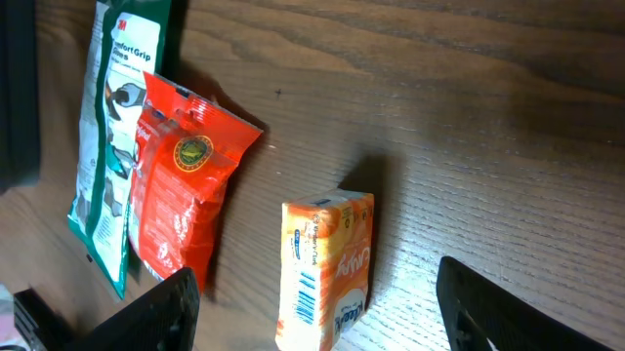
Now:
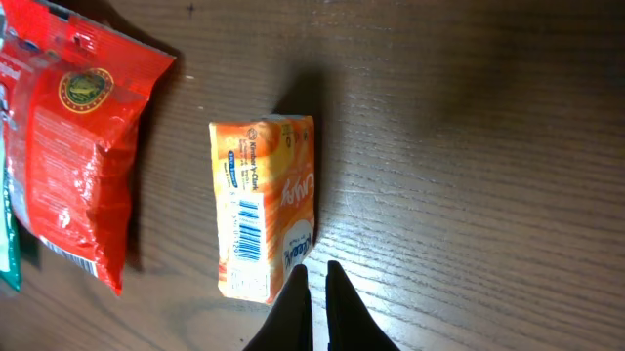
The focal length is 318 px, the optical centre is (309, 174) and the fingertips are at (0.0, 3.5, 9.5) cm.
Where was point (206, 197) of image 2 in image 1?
[274, 248]
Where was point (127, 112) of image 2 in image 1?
[220, 174]
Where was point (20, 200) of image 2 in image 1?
[135, 230]
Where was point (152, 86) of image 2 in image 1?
[242, 154]
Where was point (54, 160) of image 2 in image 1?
[163, 205]
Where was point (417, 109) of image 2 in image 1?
[473, 201]
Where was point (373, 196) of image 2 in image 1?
[425, 275]
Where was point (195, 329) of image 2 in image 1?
out of view
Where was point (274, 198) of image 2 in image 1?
[330, 273]
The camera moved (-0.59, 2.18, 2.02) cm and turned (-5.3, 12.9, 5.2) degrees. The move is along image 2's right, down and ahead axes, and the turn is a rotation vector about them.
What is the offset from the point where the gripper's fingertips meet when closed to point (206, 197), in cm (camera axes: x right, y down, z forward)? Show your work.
Same point in image 1: (274, 248)
Lens distortion: small
With the camera's turn undone = (274, 248) rotated by (5.3, -12.9, -5.2) degrees = (206, 227)
Shift in y = 227 − 197 = 30 px
Pixels from centre = 227 − 174 = 53 px
Depth = (focal length × move down − pixels from centre × move ahead) ÷ shift = (318 × 2.18 − 53 × 2.02) ÷ 30 = (693.24 − 107.06) ÷ 30 = 586.18 ÷ 30 = 19.5 cm
Right of the camera = (x − centre x) × depth ÷ focal length = (206 − 309) × 19.5 ÷ 318 = -6.3 cm
Down from the camera = (y − centre y) × depth ÷ focal length = (197 − 174) × 19.5 ÷ 318 = 1.4 cm
From the fingertips = (right, down, depth) − fingertips = (-6.3, 1.4, 19.5) − (0.0, 3.5, 9.5) = (-6.3, -2.1, 10.0) cm
Is that point where the fingertips would close? no
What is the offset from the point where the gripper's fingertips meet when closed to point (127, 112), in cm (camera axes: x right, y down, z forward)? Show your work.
Same point in image 1: (220, 174)
Lens distortion: small
With the camera's turn undone = (220, 174) rotated by (5.3, -12.9, -5.2) degrees = (135, 155)
Shift in y = 155 − 112 = 43 px
Pixels from centre = 155 − 174 = -19 px
Depth = (focal length × move down − pixels from centre × move ahead) ÷ shift = (318 × 2.18 − (-19) × 2.02) ÷ 43 = (693.24 − (-38.38)) ÷ 43 = 731.62 ÷ 43 = 17.0 cm
Right of the camera = (x − centre x) × depth ÷ focal length = (127 − 309) × 17.0 ÷ 318 = -9.7 cm
Down from the camera = (y − centre y) × depth ÷ focal length = (112 − 174) × 17.0 ÷ 318 = -3.3 cm
From the fingertips = (right, down, depth) − fingertips = (-9.7, -3.3, 17.0) − (0.0, 3.5, 9.5) = (-9.7, -6.8, 7.5) cm
Is that point where the fingertips would close? no
